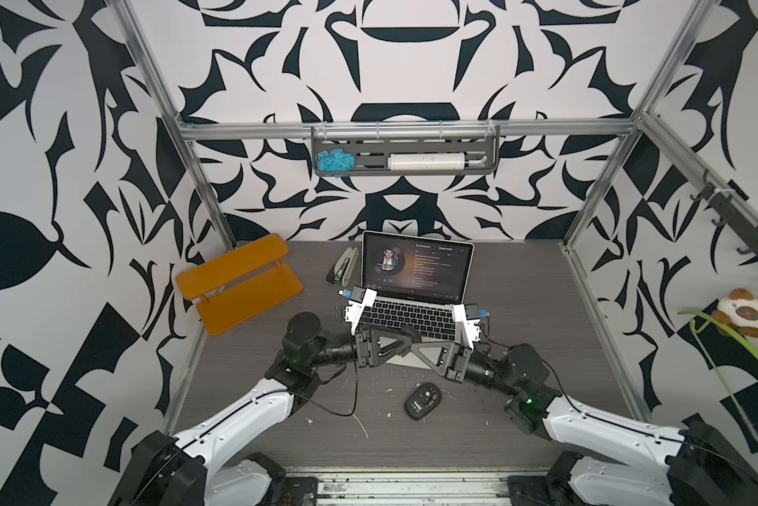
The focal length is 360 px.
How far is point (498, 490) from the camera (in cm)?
76.4
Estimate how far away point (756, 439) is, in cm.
61.5
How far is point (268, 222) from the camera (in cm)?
119.8
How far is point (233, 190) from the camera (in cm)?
109.7
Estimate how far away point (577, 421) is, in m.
0.549
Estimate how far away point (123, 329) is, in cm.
78.0
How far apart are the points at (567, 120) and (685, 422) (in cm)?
77.7
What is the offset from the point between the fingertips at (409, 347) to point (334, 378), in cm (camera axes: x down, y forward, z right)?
5.9, 0.7, -14.2
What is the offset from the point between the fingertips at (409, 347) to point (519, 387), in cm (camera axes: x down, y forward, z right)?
5.2, -7.3, 17.9
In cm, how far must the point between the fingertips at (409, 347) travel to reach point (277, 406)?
25.4
